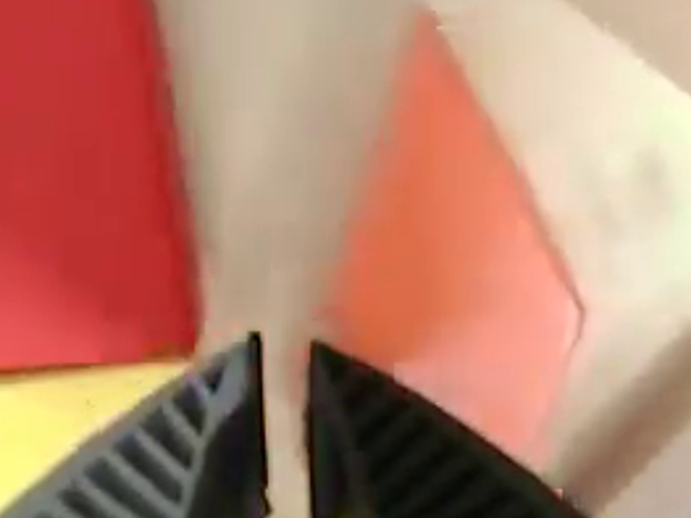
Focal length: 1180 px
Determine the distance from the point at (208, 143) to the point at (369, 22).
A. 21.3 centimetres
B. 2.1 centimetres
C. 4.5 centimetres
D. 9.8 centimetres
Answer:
B.
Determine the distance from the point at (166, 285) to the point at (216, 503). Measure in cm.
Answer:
2.8 centimetres
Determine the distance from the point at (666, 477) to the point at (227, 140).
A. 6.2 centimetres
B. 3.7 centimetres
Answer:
A.
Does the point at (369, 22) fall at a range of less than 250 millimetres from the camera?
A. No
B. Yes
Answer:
B.
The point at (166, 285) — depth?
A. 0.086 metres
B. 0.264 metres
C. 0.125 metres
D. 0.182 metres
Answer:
C.
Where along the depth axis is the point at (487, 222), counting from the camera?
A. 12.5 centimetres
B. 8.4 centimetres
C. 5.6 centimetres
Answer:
A.
